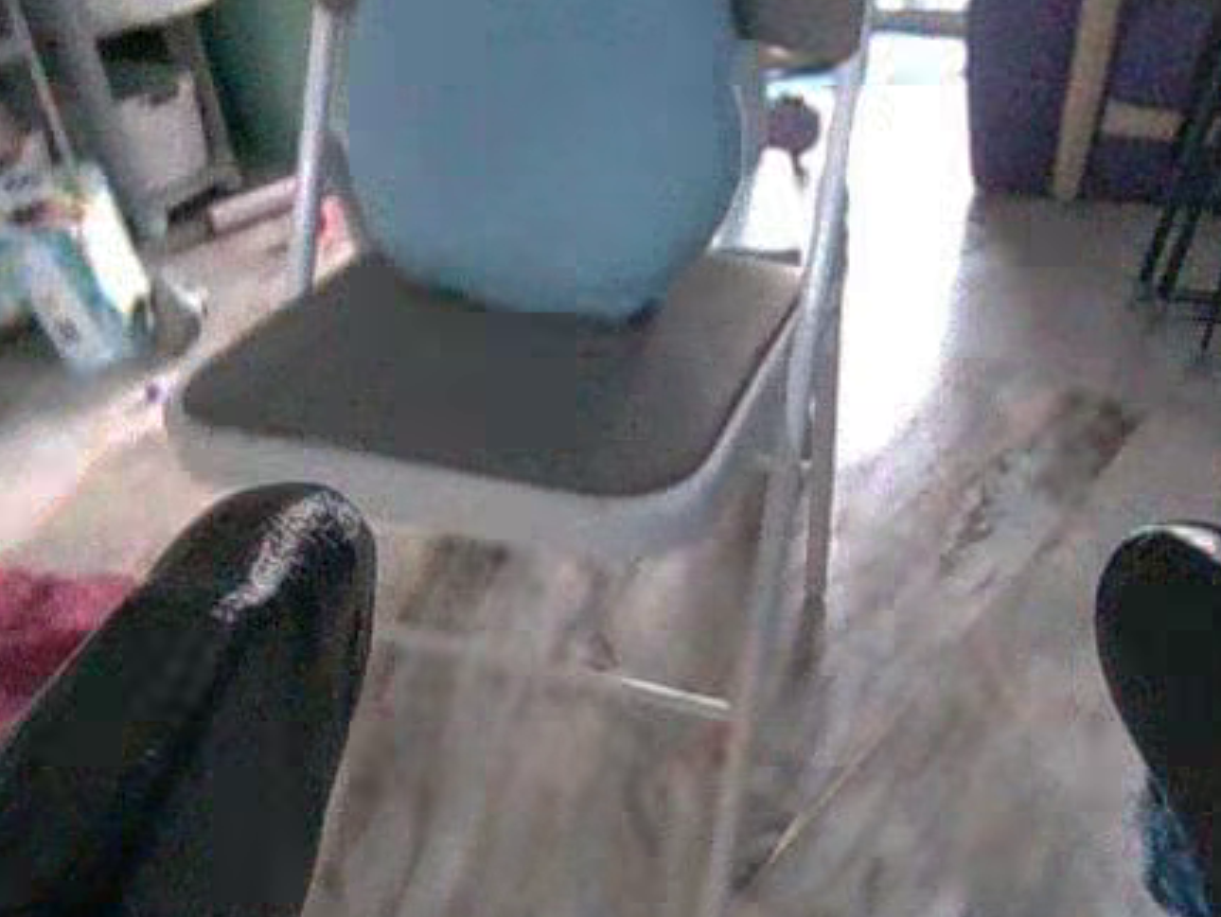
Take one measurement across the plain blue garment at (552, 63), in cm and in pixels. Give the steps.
Actual size: about 26.7 cm
Opposite edges: (350, 61), (733, 65)
Size in the image = sqrt((733 - 350)^2 + (65 - 61)^2) = 383 px
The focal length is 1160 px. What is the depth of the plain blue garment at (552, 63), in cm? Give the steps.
Depth = focal length * actual size / size in the image = 1160 * 26.7 / 383 = 80.9 cm
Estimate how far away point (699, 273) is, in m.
0.87
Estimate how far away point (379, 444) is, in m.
0.68
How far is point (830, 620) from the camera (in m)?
1.11
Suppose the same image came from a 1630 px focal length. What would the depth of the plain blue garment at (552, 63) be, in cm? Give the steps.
Depth = focal length * actual size / size in the image = 1630 * 26.7 / 383 = 113.6 cm
